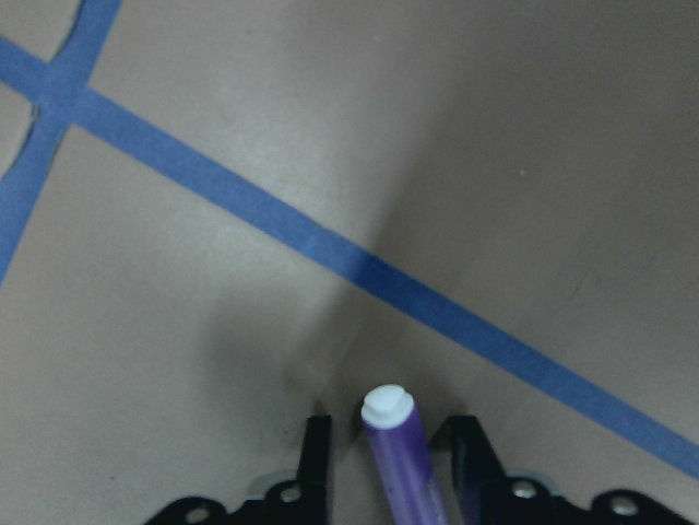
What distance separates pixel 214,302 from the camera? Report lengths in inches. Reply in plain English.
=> Looking through the camera, pixel 214,302 is about 5.6 in away.
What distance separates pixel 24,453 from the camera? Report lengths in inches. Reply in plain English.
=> Looking through the camera, pixel 24,453 is about 6.1 in away.
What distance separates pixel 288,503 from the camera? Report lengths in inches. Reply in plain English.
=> Looking through the camera, pixel 288,503 is about 4.1 in away.
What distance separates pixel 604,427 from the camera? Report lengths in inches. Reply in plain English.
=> Looking through the camera, pixel 604,427 is about 6.1 in away.
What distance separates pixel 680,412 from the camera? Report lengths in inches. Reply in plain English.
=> Looking through the camera, pixel 680,412 is about 6.1 in away.
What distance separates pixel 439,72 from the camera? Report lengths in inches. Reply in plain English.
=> Looking through the camera, pixel 439,72 is about 4.9 in away.
